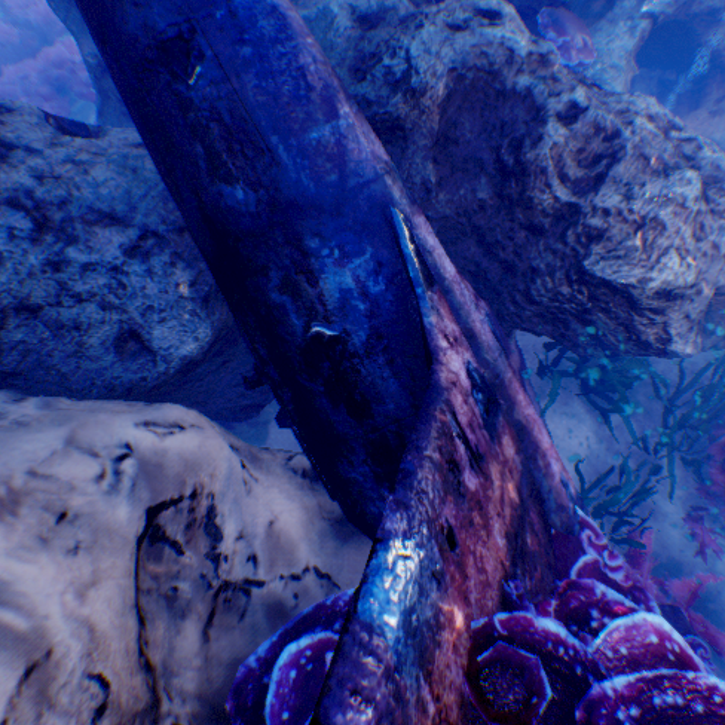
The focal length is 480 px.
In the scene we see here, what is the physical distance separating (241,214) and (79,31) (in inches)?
191

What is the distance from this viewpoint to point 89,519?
2.18 metres

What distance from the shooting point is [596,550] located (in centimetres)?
301

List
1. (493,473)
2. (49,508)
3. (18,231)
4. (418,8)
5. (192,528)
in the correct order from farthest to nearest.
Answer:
(418,8), (18,231), (192,528), (493,473), (49,508)

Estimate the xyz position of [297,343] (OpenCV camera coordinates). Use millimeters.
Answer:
(-382, -119, 2961)

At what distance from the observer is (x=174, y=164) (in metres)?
3.03

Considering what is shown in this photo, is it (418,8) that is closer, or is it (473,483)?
(473,483)

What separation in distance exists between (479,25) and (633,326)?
8.15 ft

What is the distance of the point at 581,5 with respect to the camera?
5760 mm

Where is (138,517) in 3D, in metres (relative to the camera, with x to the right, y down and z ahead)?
(-1.03, 0.72, 2.35)

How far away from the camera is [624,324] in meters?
3.41

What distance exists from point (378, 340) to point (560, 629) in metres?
1.64

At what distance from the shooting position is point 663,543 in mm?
4935

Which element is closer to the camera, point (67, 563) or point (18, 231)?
point (67, 563)

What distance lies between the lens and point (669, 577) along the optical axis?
4789 millimetres

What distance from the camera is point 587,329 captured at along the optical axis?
364cm

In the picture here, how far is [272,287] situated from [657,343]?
2.77m

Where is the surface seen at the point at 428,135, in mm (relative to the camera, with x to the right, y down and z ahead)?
(518, -1739, 3546)

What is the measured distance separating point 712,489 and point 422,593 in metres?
4.87

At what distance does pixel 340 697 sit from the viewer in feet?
4.25

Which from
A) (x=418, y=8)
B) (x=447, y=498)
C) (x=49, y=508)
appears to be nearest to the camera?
(x=447, y=498)

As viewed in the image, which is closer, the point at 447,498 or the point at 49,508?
the point at 447,498

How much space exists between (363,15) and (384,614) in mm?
4417
